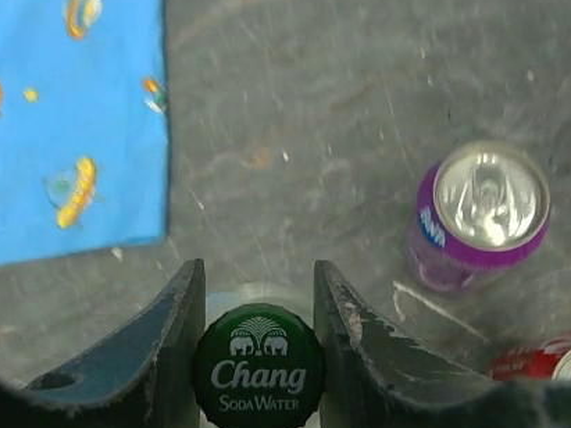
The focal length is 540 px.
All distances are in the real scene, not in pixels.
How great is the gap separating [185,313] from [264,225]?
286 mm

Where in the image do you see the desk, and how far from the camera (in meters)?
[303, 78], 0.422 meters

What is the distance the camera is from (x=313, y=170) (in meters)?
0.399

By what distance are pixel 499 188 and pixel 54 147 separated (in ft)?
1.071

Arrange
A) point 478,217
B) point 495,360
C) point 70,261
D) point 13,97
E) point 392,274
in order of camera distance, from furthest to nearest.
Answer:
point 13,97 > point 70,261 > point 392,274 > point 495,360 > point 478,217

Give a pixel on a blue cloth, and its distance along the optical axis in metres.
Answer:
(67, 92), 0.432 metres

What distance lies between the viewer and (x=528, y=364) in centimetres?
26.1

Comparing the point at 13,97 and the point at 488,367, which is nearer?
the point at 488,367

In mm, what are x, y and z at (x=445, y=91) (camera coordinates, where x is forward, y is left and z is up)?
(405, -119, 92)

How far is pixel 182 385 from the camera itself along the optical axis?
71 mm

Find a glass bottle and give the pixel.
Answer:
(259, 373)

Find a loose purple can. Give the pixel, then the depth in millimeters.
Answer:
[481,217], 262 millimeters

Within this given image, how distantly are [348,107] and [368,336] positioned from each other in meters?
0.334

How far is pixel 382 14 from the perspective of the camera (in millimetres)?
431

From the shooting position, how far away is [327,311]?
4.29 inches

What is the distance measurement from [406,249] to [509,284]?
0.071m

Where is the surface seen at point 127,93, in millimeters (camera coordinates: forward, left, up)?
(422, 125, 95)

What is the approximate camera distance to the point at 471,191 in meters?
0.266

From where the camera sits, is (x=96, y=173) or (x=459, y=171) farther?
(x=96, y=173)

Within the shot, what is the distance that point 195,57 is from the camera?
0.440m

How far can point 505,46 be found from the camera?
41.1cm
